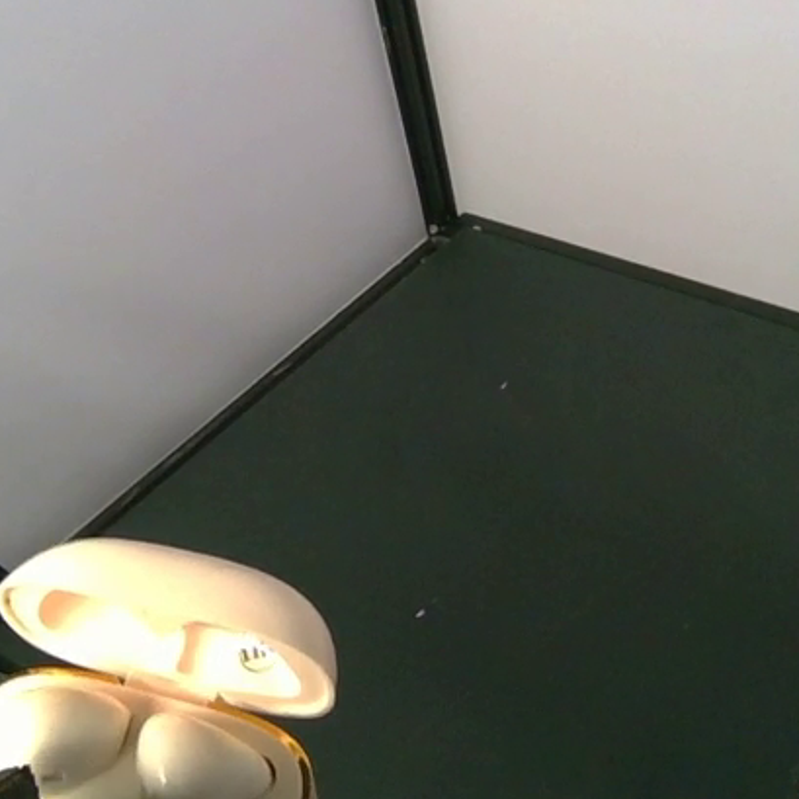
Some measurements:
Could you tell me the width of the lid?

2.0 centimeters

Let me know the depth of the pale earbud at pixel (206, 770).

11.4 centimeters

Measure longest side of the lid.

4.9 centimeters

Give me the range from the camera to the lid.

12.3 centimeters

How far away from the viewer does the charging case sit?

12.5 centimeters

